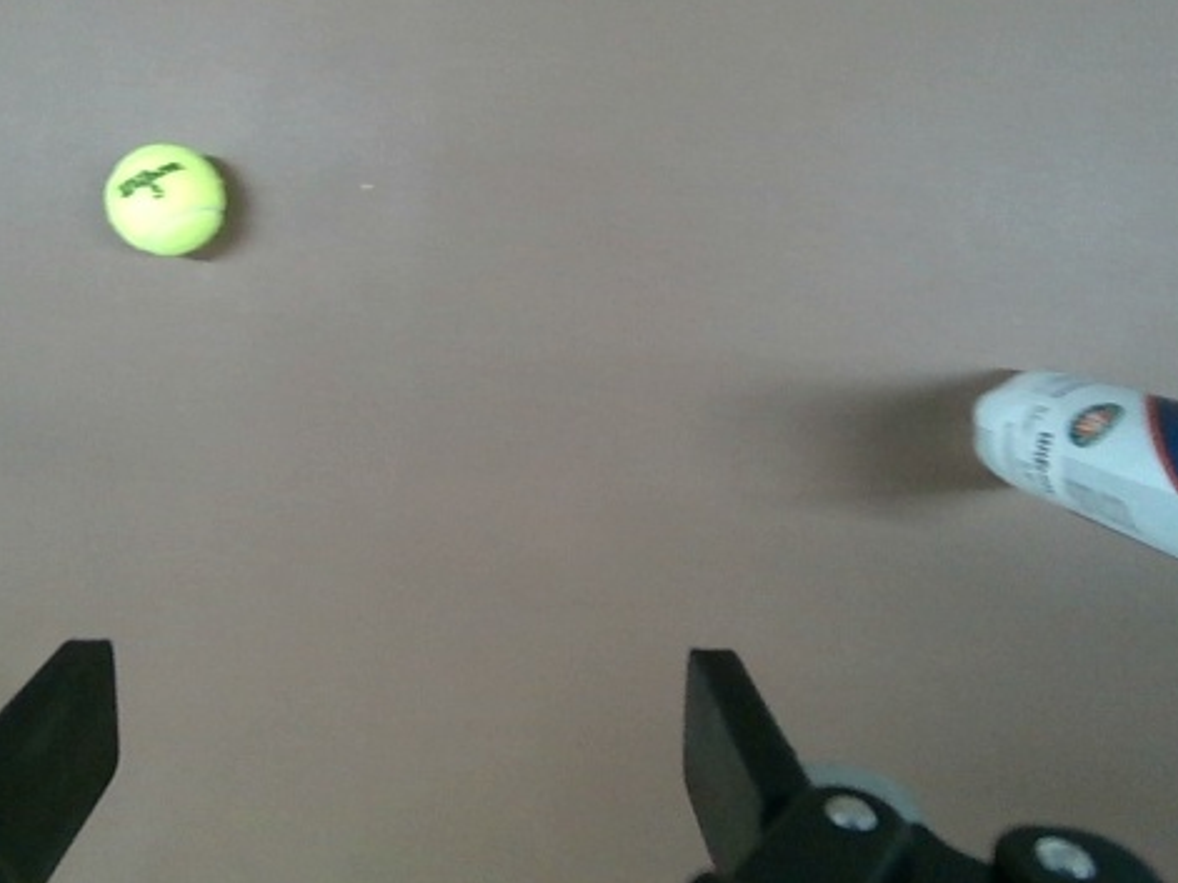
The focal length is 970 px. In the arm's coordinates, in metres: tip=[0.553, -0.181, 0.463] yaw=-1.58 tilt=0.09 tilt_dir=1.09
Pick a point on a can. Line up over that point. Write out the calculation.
Can: at (1159, 469)
Going straight down, the gripper lands at: (503, 395)
Offset right in the image ≈ 0.301 m
Offset up in the image ≈ -0.015 m
Image right, in the arm's axes = (cos(yaw), sin(yaw)) = (cos(-1.58), sin(-1.58)) = (-0.009, -1.000)
Image up, in the arm's axes = (-sin(yaw), cos(yaw)) = (1.000, -0.009)
Move = offset right * image right + offset up * image up = 0.301 * (-0.009, -1.000) + (-0.015) * (1.000, -0.009) = (-0.018, -0.301) m
New position = tip + move = (0.553, -0.181) + (-0.018, -0.301) = (0.535, -0.482) m
Length of the move = sqrt((-0.018)^2 + (-0.301)^2) = 0.302 m
Lined up to begin with (within 0.02 m)? 0.302 >= 0.02, so no
